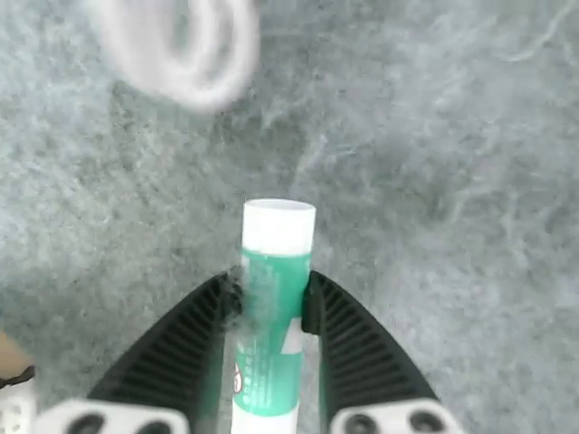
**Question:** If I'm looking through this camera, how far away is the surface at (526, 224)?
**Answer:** Approx. 0.185 m

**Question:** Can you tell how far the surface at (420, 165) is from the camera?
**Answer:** Approx. 0.179 m

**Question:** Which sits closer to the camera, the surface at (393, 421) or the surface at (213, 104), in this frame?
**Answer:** The surface at (393, 421)

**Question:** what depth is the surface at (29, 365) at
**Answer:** Approx. 0.207 m

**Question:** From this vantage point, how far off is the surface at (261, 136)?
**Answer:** Approx. 0.177 m

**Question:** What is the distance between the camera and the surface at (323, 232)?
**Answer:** Approx. 0.189 m

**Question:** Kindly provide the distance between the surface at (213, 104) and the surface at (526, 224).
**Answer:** Approx. 0.149 m

